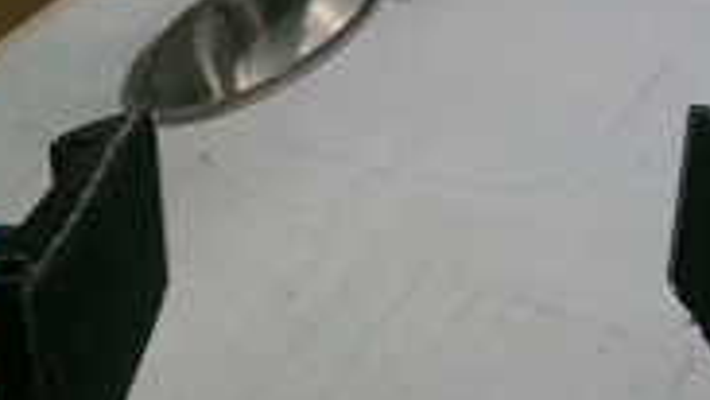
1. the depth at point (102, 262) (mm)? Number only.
82
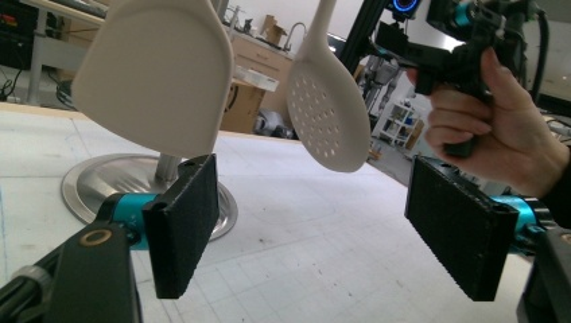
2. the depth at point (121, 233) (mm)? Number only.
64
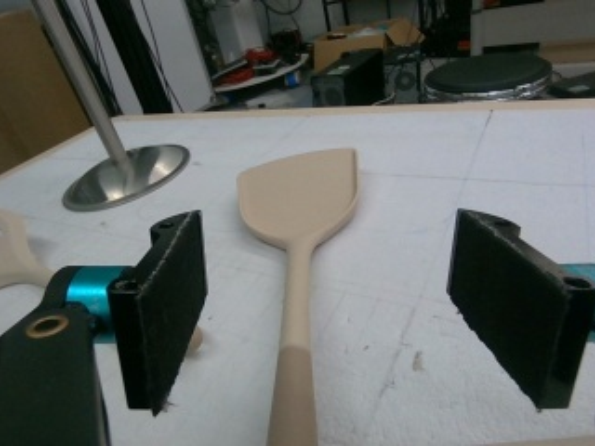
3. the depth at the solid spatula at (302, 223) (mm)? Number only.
282
